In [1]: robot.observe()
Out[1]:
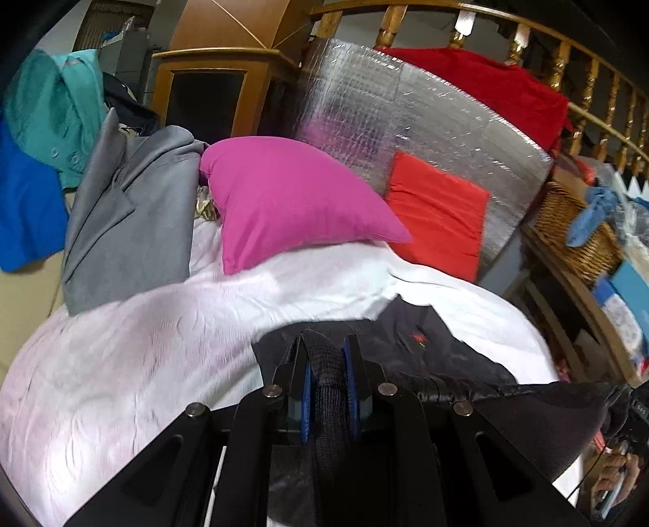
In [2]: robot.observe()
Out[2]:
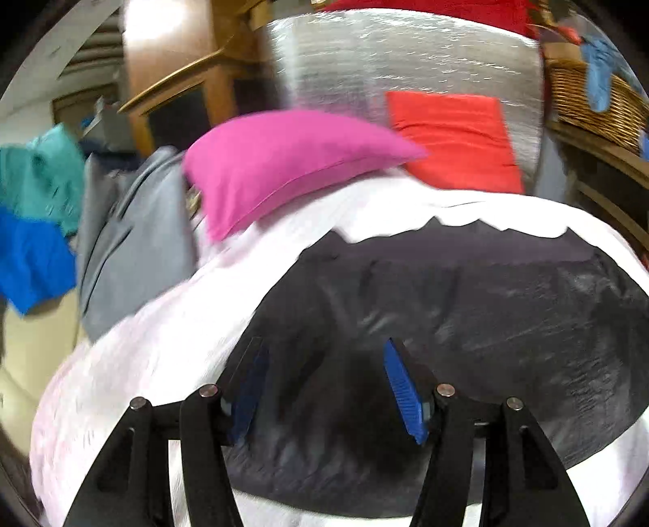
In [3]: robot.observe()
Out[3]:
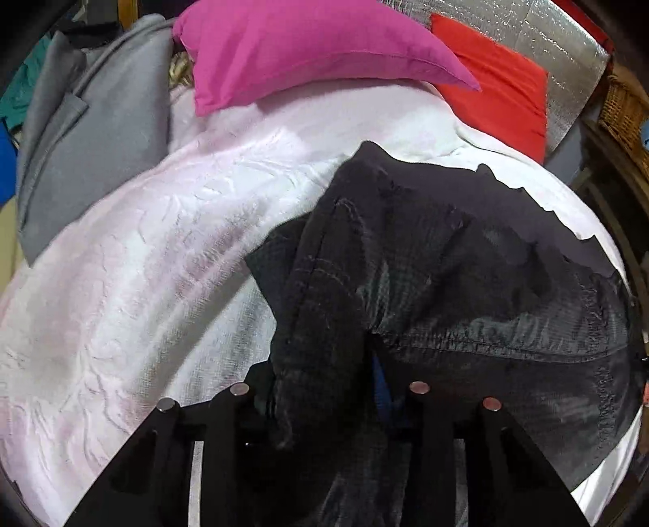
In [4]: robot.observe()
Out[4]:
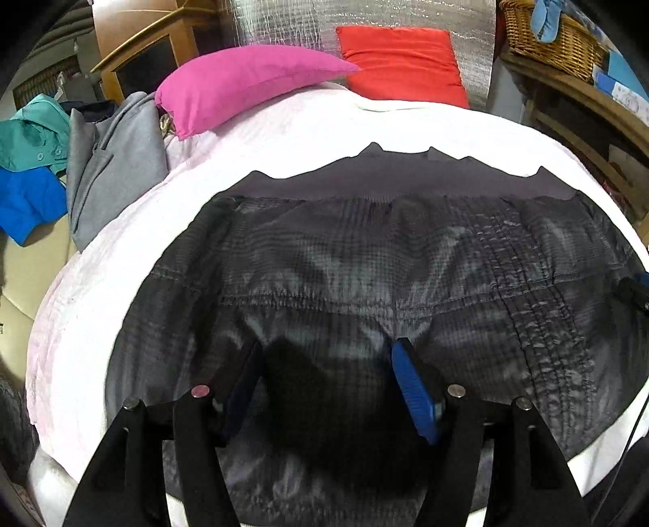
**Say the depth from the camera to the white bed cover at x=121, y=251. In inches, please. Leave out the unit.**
11

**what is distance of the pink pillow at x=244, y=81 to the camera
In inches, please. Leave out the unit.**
12

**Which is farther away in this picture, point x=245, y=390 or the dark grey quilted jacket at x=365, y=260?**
dark grey quilted jacket at x=365, y=260

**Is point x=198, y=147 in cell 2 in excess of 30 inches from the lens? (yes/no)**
No.

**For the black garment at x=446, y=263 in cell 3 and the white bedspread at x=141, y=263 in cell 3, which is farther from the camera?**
white bedspread

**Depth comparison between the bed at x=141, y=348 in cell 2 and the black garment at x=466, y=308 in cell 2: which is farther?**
bed

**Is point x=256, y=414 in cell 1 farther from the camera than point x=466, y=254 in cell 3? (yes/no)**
No.

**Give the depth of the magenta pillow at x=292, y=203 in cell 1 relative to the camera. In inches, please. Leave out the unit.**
14

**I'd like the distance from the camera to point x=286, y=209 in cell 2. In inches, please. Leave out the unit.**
16

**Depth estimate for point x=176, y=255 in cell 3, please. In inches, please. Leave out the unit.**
6

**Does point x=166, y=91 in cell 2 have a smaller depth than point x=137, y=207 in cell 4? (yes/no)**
No.

